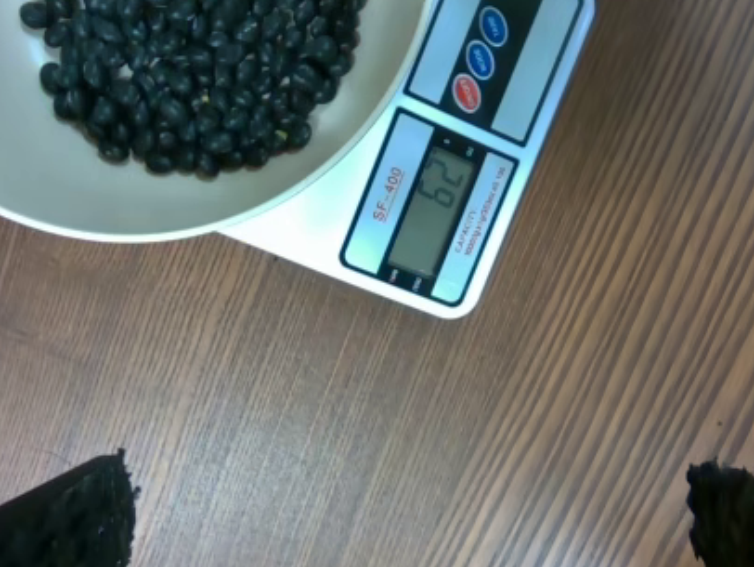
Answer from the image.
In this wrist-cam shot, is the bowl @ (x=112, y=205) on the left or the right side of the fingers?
left
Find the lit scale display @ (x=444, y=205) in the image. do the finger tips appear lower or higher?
lower
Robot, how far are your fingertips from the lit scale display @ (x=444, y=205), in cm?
approx. 17 cm
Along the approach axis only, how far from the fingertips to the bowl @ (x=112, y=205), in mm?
approx. 109 mm
